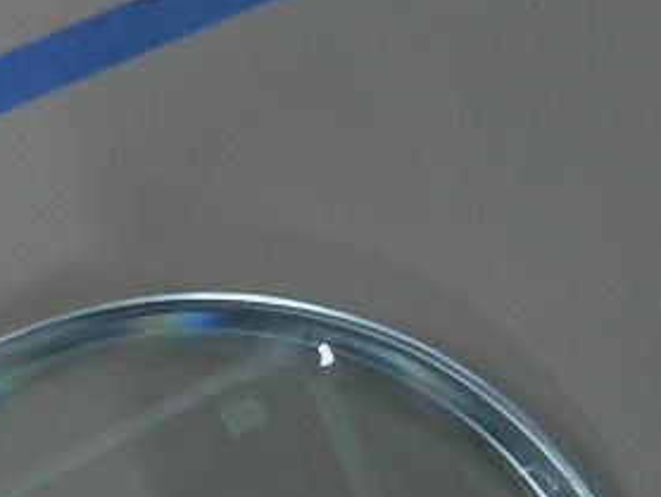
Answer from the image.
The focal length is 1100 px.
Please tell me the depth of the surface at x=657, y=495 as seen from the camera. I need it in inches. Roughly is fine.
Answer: about 9 inches
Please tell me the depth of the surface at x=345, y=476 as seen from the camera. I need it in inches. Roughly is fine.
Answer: about 8 inches
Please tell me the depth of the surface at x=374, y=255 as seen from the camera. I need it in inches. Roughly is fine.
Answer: about 8 inches
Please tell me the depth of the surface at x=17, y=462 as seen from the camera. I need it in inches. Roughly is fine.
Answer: about 8 inches
